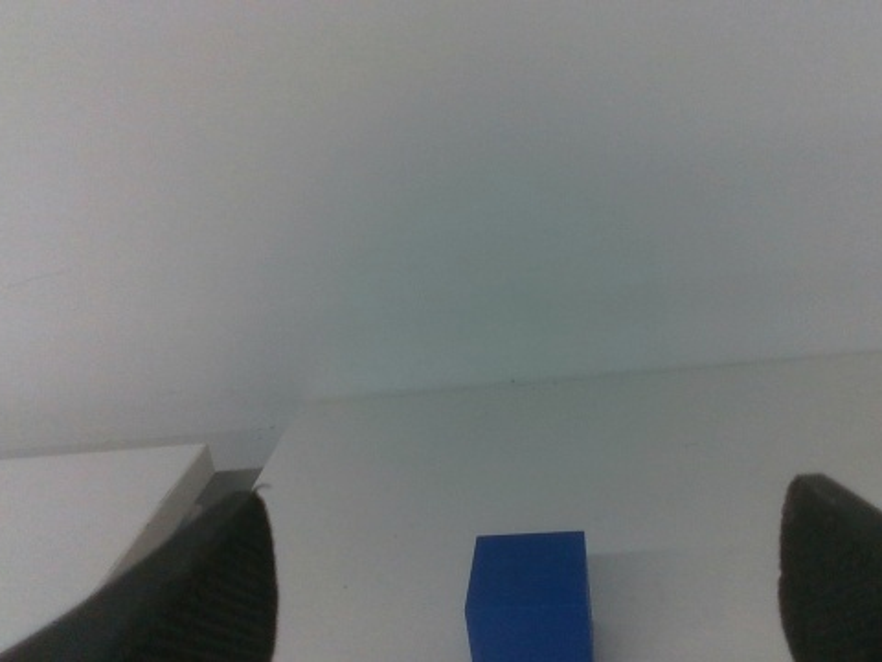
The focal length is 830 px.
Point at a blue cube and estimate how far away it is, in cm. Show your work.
Location: (530, 626)
Edge pixels: (467, 596), (588, 596)
Span in pixels = 588 - 467 = 121 px
Real span ≈ 5.0 cm
Distance = focal length × real span / span in pixels = 830 × 5.0 / 121 = 34.3 cm
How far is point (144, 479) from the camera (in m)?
0.57
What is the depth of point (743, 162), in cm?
58.1
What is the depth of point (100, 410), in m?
0.67
